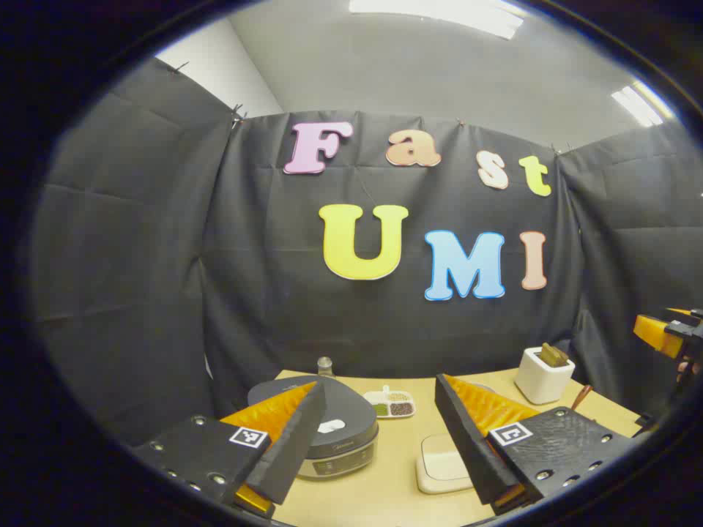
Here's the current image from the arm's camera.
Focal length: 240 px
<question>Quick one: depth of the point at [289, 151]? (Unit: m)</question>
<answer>About 0.984 meters.</answer>
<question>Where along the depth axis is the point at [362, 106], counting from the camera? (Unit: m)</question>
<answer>About 1.511 meters.</answer>
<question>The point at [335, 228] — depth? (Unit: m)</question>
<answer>About 0.943 meters.</answer>
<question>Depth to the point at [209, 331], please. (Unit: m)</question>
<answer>About 0.885 meters.</answer>
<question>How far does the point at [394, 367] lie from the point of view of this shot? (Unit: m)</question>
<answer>About 0.888 meters.</answer>
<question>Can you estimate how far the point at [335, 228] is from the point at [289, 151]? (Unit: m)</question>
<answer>About 0.515 meters.</answer>
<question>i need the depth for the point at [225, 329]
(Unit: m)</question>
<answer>About 0.893 meters.</answer>
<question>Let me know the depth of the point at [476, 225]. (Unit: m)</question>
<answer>About 0.908 meters.</answer>
